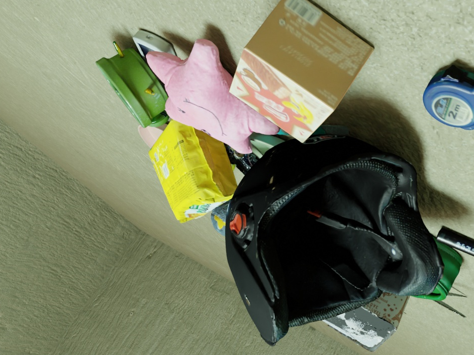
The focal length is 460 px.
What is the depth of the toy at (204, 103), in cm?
61.5
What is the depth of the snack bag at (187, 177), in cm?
77.5
